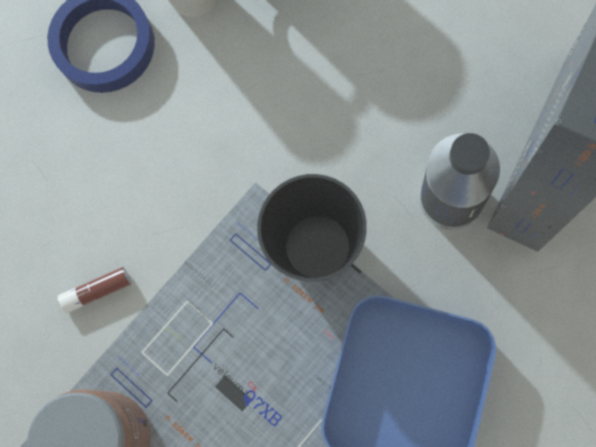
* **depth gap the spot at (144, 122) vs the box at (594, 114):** 350 mm.
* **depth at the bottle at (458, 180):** 709 mm.
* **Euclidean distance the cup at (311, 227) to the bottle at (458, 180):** 178 mm.
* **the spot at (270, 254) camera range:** 753 mm.
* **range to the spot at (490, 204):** 837 mm.
